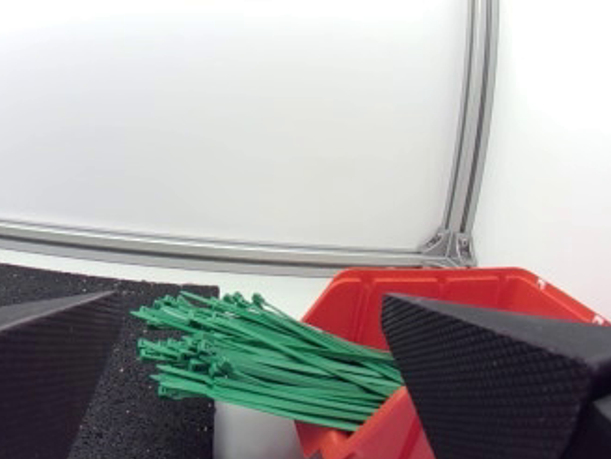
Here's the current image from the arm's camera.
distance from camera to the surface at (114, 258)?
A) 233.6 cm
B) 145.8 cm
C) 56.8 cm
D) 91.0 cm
C)
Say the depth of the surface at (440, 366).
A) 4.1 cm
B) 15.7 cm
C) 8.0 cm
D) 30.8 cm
C)
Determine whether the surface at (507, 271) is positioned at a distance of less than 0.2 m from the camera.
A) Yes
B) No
B)
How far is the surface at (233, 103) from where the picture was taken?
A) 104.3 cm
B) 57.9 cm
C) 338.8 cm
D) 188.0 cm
B)
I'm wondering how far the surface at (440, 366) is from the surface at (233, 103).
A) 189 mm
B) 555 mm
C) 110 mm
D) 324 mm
B)
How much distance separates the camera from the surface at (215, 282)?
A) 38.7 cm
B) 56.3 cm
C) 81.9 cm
B)
